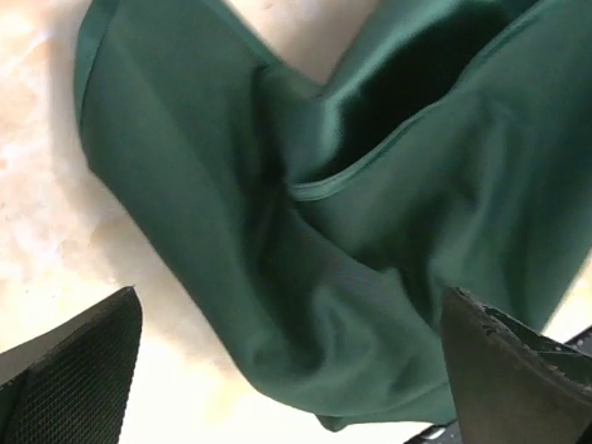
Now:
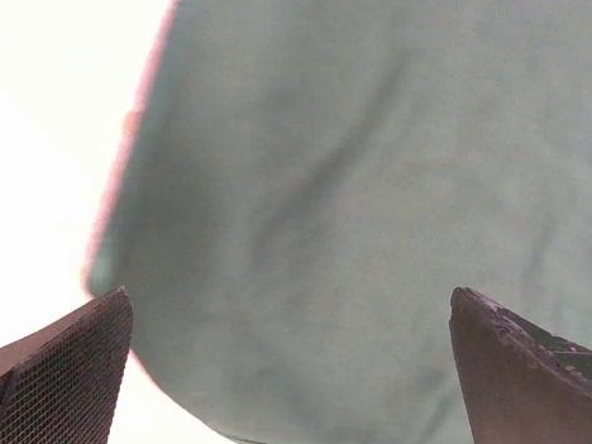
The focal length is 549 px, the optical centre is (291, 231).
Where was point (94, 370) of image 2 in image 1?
on the gripper
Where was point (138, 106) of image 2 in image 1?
out of view
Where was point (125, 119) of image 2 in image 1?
out of view
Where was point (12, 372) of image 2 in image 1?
on the gripper
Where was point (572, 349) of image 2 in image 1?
on the gripper
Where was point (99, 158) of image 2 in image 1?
out of view
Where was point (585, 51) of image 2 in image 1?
out of view
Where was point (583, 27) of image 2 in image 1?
out of view
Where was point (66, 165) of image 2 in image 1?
out of view
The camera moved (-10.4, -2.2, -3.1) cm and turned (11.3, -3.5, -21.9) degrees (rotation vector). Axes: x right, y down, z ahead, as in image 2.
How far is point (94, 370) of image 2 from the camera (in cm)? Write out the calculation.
Same point in image 1: it moves with the camera, so can't triangulate
Estimated depth ≈ 11.9 cm
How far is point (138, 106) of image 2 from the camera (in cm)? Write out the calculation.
Same point in image 1: out of view, so can't triangulate
Estimated depth ≈ 20.3 cm
